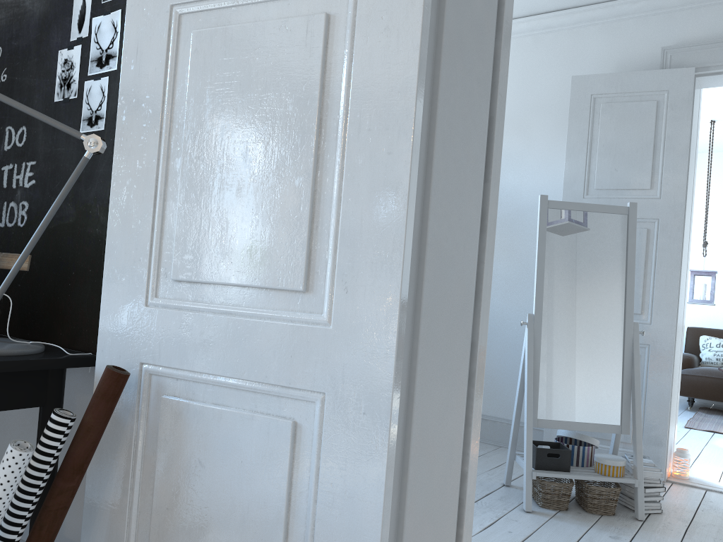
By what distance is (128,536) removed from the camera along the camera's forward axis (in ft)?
4.08

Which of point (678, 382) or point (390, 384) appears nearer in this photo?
point (390, 384)

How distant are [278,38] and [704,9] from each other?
3.43m

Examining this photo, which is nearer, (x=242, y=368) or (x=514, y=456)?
(x=242, y=368)

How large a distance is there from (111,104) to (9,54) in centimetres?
56

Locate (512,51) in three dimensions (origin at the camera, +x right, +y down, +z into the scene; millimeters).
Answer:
(1023, -1558, 4228)

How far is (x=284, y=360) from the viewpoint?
3.61 feet

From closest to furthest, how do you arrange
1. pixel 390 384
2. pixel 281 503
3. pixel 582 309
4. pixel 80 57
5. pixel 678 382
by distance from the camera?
pixel 390 384, pixel 281 503, pixel 80 57, pixel 582 309, pixel 678 382

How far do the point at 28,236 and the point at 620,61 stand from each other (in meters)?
3.50

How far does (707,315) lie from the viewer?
6.99 m

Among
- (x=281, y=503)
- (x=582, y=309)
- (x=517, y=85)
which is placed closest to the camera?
(x=281, y=503)

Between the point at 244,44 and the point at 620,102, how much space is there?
10.2 feet

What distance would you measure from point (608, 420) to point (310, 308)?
239 cm

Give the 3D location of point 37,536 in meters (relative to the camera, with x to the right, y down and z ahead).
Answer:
(-0.60, 0.47, 1.16)

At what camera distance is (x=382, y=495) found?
1010 mm

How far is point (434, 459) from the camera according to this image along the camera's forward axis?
3.78ft

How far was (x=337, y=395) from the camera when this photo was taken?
3.46 feet

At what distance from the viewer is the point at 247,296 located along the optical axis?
1.15 metres

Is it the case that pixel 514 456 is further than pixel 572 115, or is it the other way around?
pixel 572 115

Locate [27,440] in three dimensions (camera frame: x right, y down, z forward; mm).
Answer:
(-939, 443, 1759)

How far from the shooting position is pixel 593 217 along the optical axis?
10.2 feet

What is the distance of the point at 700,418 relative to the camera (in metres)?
5.77

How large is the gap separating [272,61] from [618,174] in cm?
303
